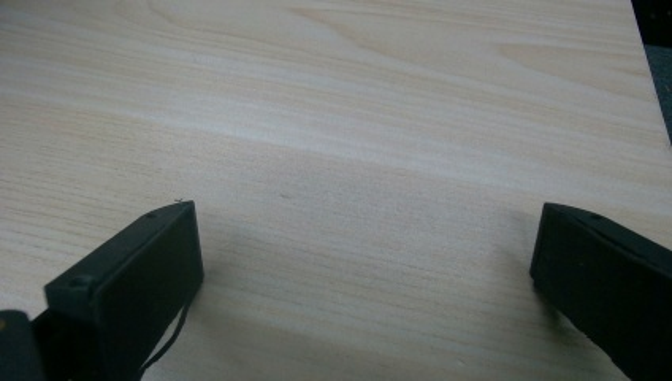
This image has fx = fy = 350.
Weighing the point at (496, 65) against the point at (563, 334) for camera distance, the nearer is the point at (563, 334).
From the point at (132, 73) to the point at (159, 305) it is 106 millimeters.
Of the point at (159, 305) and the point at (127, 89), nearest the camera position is the point at (159, 305).
